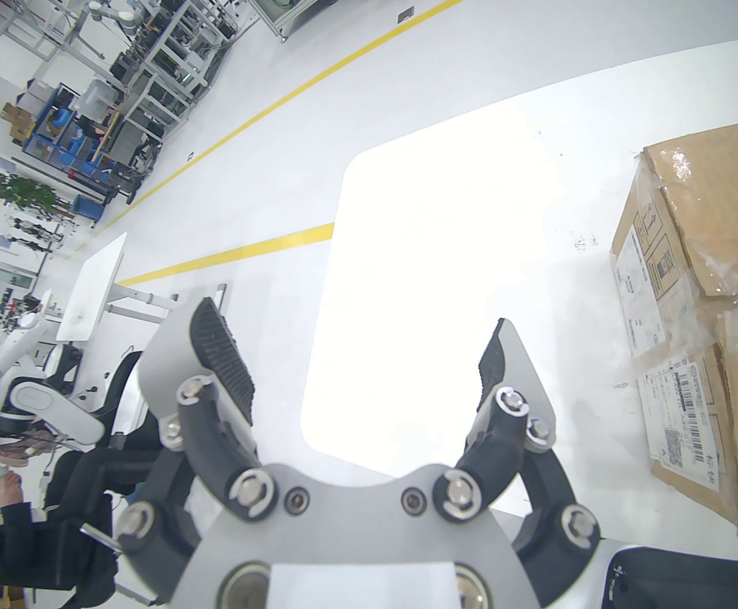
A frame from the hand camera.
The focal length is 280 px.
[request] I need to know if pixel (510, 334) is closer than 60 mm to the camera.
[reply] no
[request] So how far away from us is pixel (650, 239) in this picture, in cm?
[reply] 19.4 cm
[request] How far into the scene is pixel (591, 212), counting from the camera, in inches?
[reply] 12.9 in
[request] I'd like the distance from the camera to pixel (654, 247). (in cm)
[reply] 19.0 cm
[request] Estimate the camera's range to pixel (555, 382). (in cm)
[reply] 30.2 cm
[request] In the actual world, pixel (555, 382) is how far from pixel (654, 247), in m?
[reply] 0.171 m
